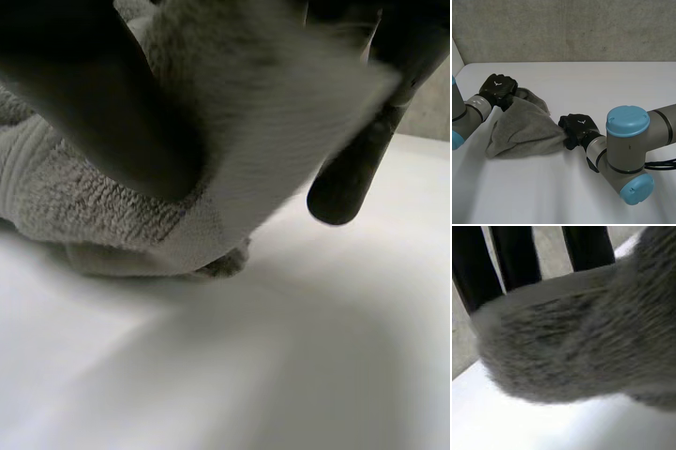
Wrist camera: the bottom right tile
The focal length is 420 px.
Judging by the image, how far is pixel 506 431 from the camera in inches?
12.94

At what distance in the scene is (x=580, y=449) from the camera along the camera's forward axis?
0.251 metres

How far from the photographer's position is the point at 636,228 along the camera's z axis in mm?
667

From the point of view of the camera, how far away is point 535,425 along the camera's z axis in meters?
0.309

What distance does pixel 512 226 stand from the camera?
14.3 cm

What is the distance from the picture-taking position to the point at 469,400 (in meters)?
0.443

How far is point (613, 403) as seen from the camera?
275mm
